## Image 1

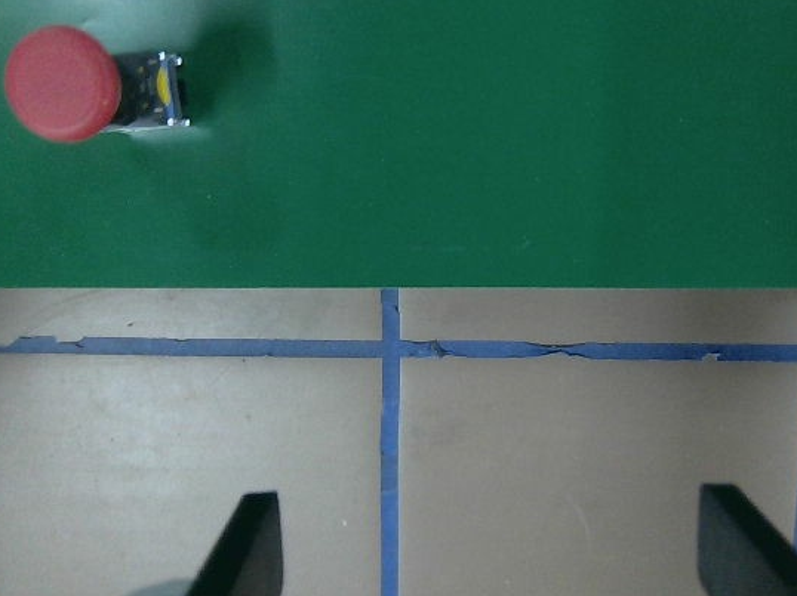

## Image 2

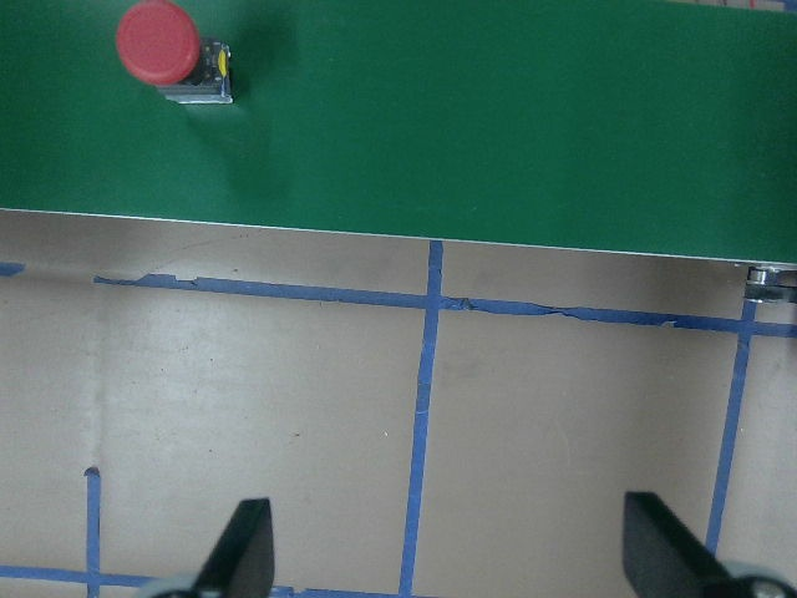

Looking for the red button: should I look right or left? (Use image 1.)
left
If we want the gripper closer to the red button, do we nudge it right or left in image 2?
left
